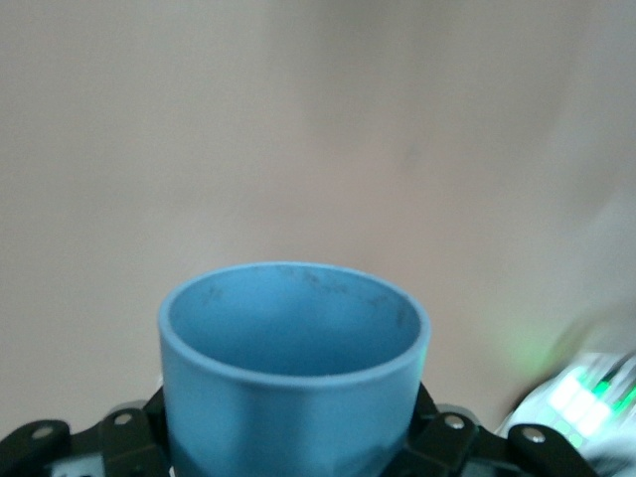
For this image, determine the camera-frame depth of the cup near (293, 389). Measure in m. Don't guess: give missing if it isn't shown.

0.082 meters

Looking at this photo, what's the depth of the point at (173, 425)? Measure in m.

0.103 meters

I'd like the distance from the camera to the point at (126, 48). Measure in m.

0.373 meters

